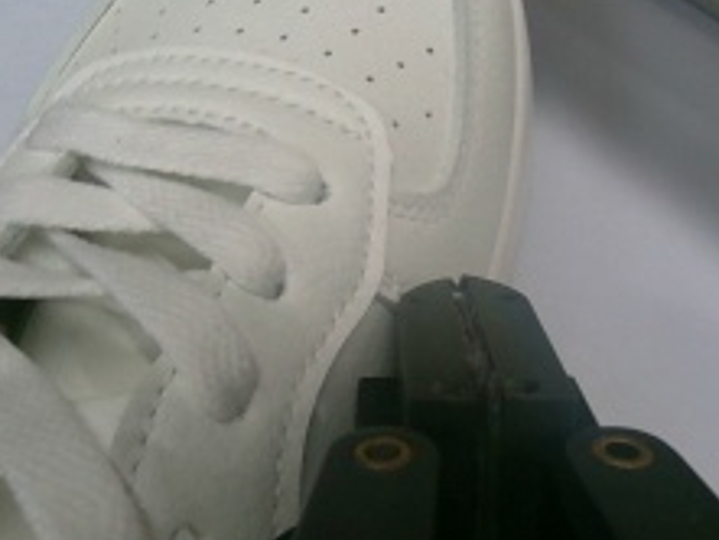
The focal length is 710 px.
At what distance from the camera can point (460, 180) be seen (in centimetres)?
14.1

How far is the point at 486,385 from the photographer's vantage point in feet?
0.27

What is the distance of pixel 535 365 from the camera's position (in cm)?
8.5

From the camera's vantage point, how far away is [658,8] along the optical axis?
177mm

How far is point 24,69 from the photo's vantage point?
203 millimetres

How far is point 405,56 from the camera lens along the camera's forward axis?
0.482 ft

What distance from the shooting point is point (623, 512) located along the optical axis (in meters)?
0.06

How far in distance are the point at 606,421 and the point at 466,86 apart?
77 millimetres

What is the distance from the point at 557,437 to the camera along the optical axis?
3.05 inches

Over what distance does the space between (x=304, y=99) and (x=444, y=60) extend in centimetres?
3.1

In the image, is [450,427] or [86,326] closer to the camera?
[450,427]

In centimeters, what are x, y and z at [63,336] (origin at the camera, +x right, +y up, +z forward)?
(-4.9, -1.1, 12.1)

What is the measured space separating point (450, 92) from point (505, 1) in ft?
0.09

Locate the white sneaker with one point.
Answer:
[245, 232]

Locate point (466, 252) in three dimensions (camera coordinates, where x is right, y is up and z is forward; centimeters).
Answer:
(2.2, 0.3, 13.9)

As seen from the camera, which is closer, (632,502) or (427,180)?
(632,502)

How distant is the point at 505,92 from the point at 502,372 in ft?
0.28

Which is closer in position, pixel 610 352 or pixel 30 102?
pixel 610 352
